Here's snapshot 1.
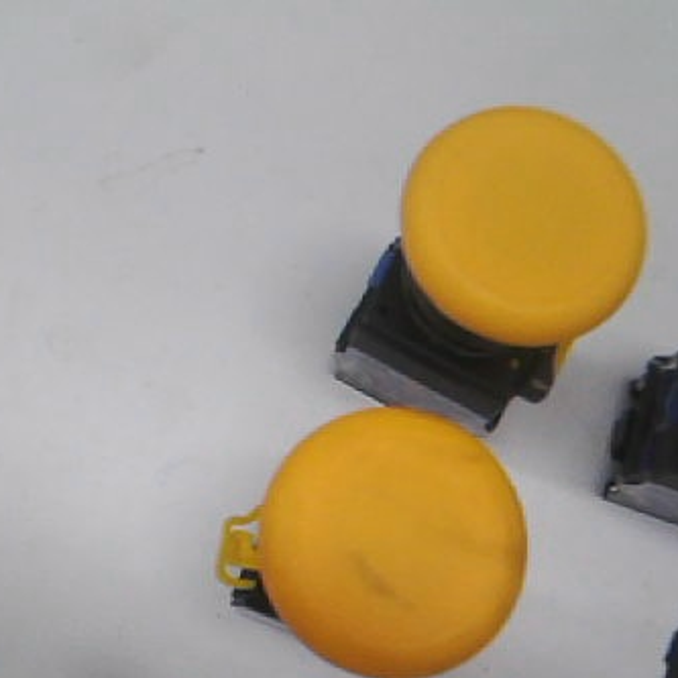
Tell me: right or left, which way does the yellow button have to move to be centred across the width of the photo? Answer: Left
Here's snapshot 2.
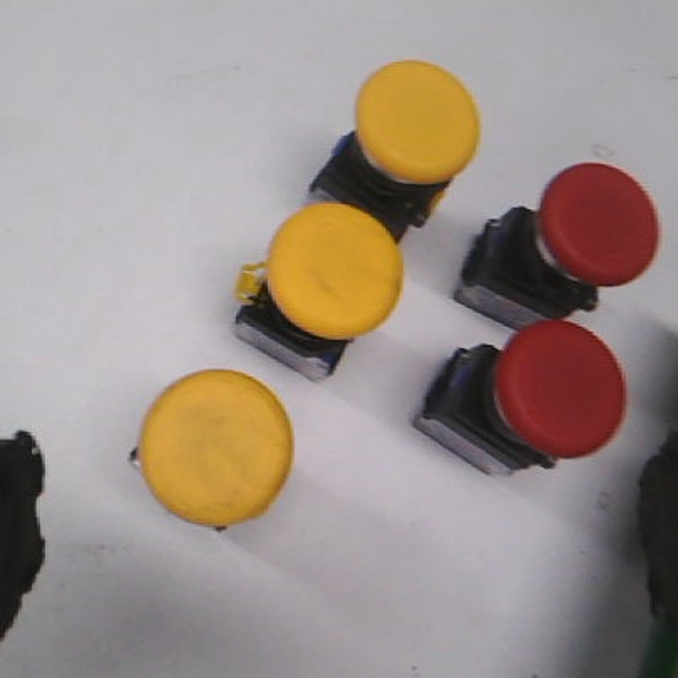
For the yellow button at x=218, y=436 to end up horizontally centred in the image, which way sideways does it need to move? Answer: Right
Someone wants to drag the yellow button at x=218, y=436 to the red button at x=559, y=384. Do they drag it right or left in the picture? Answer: Right
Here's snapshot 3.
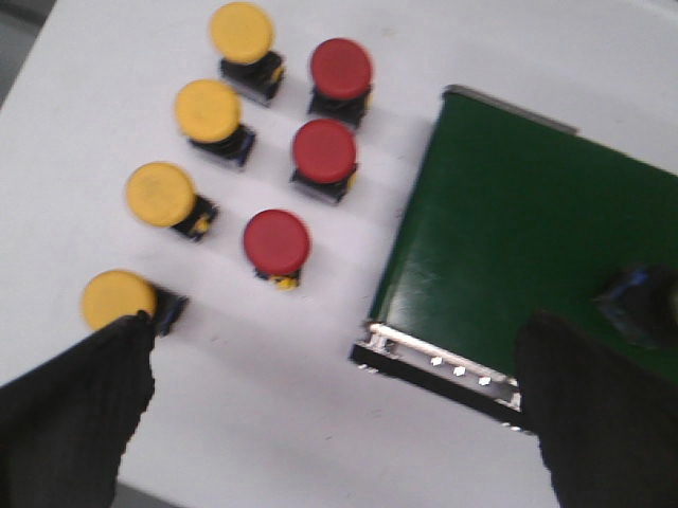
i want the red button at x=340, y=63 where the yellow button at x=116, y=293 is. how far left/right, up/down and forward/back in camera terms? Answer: Left 0.119m; down 0.132m; back 0.028m
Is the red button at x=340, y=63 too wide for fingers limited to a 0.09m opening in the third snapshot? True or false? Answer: False
